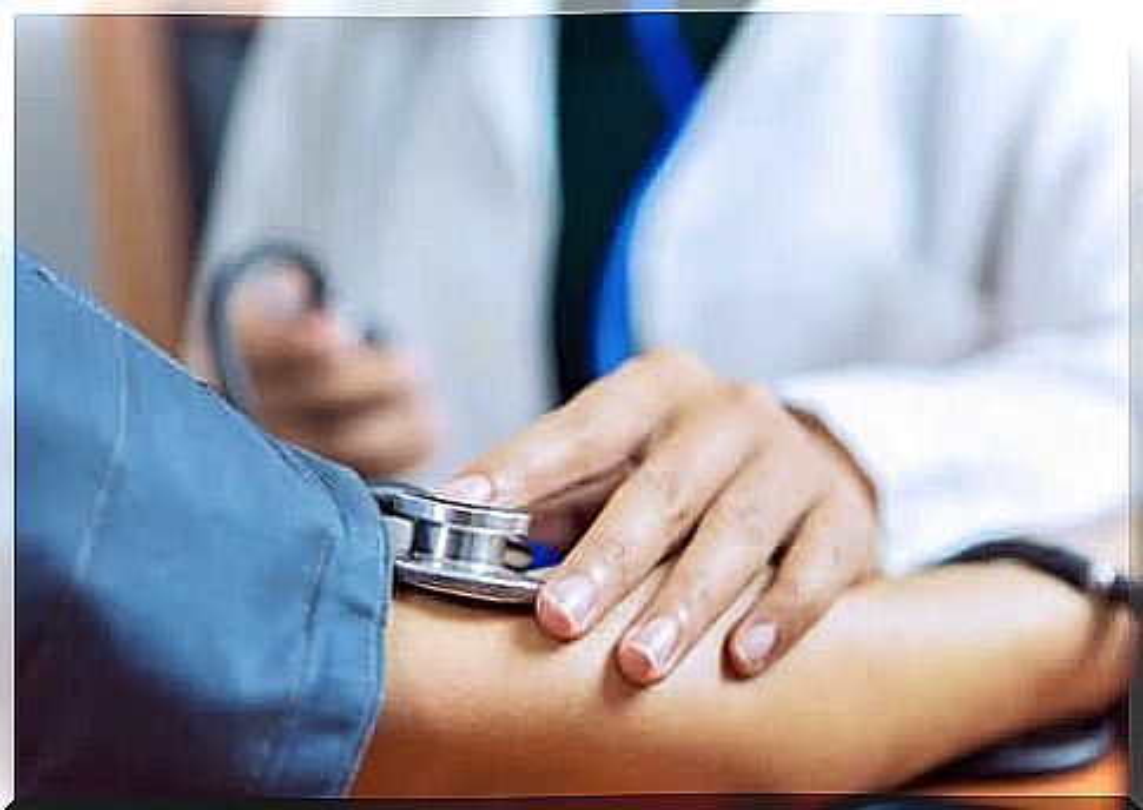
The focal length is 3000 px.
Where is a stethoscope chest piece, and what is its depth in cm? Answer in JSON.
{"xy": [460, 545], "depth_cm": 86.8}
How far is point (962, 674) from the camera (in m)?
0.90
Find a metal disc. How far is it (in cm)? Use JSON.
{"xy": [470, 580], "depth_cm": 86.2}
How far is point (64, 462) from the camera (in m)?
0.81
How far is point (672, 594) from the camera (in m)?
0.87
